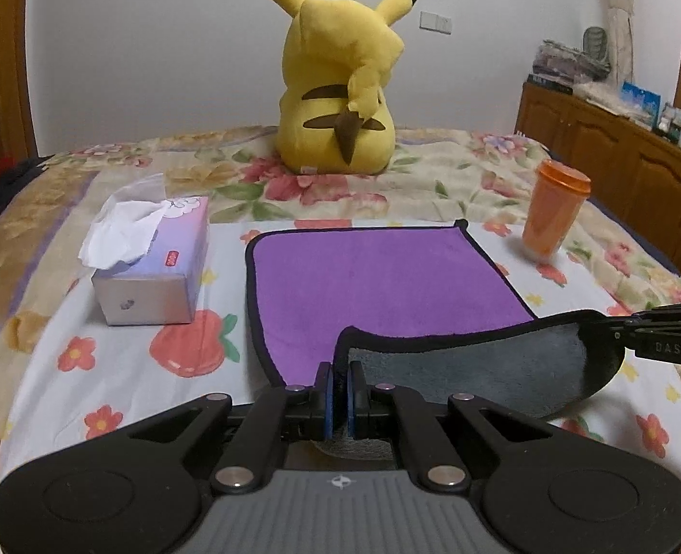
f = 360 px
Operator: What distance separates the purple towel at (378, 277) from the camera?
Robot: 37.8 cm
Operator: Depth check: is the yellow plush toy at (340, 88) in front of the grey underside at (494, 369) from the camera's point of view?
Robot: No
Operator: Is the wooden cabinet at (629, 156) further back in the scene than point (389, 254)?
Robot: Yes
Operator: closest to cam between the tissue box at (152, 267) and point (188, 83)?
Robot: The tissue box at (152, 267)
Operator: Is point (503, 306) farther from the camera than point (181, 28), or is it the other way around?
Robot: Point (181, 28)
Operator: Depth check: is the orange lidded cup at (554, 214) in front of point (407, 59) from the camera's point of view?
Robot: Yes
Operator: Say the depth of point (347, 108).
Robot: 57.1 cm
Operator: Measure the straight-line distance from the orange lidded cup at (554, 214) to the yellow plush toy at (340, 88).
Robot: 42.1 cm
